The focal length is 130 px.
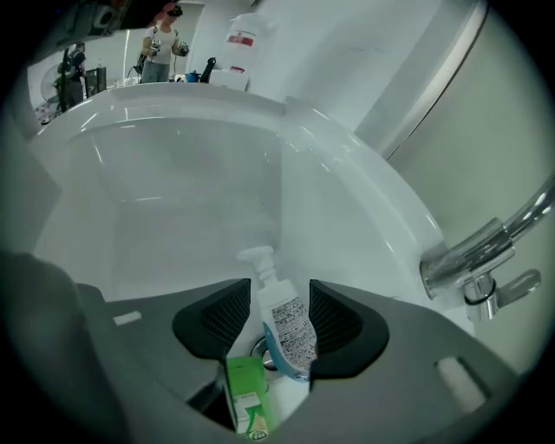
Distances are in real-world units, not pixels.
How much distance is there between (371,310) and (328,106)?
1.103 ft

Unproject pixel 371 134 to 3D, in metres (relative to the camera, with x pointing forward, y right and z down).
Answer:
(0.192, 0.177, -0.157)

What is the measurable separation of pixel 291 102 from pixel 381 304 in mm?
400

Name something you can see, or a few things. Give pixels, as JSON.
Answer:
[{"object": "bottle", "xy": [289, 325]}]

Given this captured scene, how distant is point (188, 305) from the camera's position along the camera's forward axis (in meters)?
0.048

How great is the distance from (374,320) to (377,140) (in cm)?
30.1

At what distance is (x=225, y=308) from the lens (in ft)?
0.210

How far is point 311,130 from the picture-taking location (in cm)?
23.1

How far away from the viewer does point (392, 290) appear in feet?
0.393

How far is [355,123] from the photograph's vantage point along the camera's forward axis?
7.10 inches

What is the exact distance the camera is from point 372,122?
17.1 centimetres

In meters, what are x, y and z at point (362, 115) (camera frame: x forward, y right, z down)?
(0.166, 0.145, -0.173)

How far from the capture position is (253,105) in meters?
0.231

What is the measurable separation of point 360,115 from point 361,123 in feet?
0.047

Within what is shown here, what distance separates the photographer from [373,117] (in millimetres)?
163
